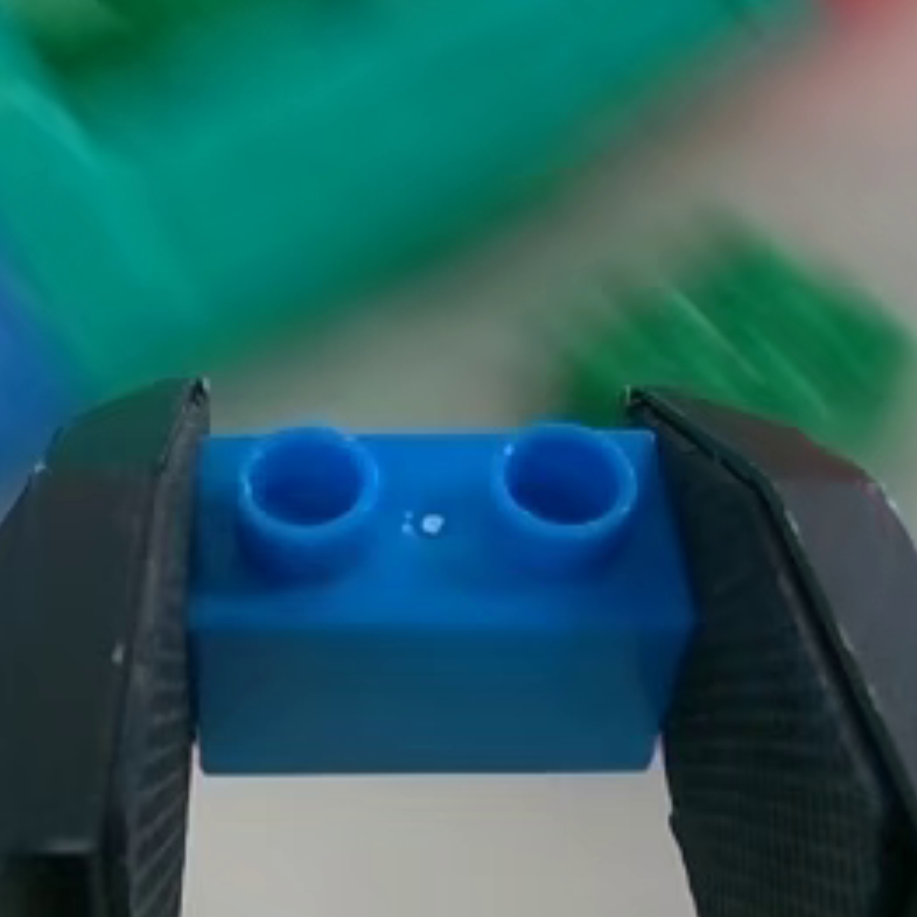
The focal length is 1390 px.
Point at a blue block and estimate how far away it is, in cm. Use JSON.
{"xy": [411, 603], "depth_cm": 8.8}
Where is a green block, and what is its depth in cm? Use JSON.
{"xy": [754, 327], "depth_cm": 17.6}
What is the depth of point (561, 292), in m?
0.204
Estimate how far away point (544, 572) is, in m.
0.088
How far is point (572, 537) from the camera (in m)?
0.086
